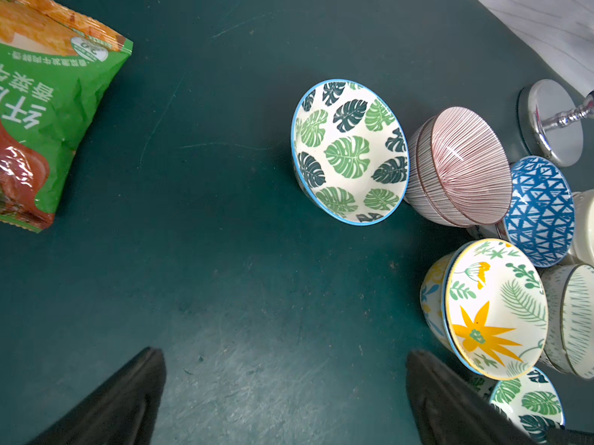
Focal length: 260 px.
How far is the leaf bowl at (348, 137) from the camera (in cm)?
24.6
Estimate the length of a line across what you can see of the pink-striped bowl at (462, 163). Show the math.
Real size ~ 11.1 cm
Edges: (448, 108), (476, 223)
Apparent size = sqrt((476 - 448)**2 + (223 - 108)**2) = 118 px
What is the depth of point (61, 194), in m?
0.185
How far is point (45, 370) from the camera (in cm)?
16.9
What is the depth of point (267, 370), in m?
0.218
